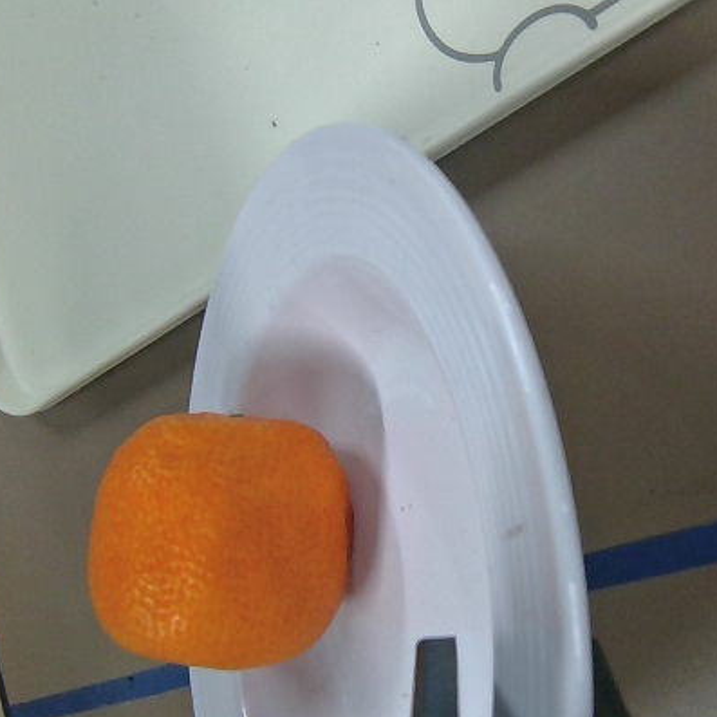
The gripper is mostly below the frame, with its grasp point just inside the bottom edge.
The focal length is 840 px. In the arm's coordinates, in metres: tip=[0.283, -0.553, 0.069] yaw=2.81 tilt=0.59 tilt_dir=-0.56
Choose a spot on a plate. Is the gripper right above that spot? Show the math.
Plate: at (363, 320)
Where the gripper would land: (637, 610)
Gap right in the picture ~ -0.045 m
Gap up in the picture ~ 0.075 m
Picture right, in the arm's axes = (cos(yaw), sin(yaw)) = (cos(2.81), sin(2.81)) = (-0.946, 0.326)
Picture up, in the arm's axes = (-sin(yaw), cos(yaw)) = (-0.326, -0.946)
Move = gap right * picture right + gap up * picture up = -0.045 * (-0.946, 0.326) + 0.075 * (-0.326, -0.946) = (0.018, -0.086) m
Target = tip + move = (0.283, -0.553) + (0.018, -0.086) = (0.301, -0.639) m
Length of the move = sqrt(0.018**2 + (-0.086)**2) = 0.088 m
Lined up (within 0.02 m)? 0.088 >= 0.02, so no
